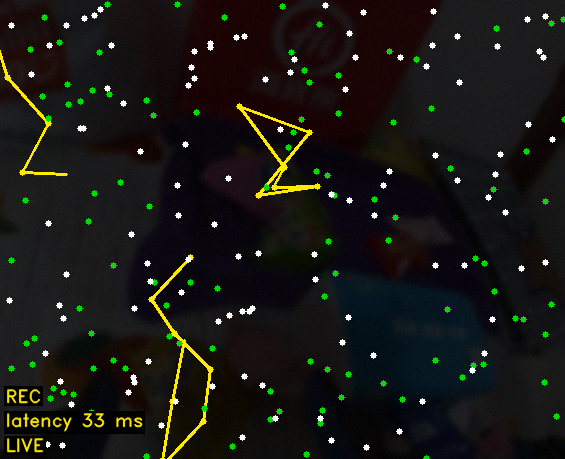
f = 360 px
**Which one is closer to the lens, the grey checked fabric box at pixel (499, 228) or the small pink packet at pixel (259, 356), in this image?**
The small pink packet.

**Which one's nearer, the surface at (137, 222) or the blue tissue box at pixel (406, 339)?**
The blue tissue box at pixel (406, 339).

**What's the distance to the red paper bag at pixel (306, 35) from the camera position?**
323 millimeters.

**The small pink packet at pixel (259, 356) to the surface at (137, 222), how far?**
158 millimeters.

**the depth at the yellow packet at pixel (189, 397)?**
155 millimeters.

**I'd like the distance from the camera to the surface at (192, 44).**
312 millimeters.

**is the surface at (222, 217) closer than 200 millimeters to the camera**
No.

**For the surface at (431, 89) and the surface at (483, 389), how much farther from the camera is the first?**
306 millimeters.

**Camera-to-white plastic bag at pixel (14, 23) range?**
191 millimeters.

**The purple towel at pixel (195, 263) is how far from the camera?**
220 millimeters.

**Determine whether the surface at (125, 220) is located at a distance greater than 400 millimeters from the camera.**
No.

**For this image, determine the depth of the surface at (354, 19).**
316 millimeters.

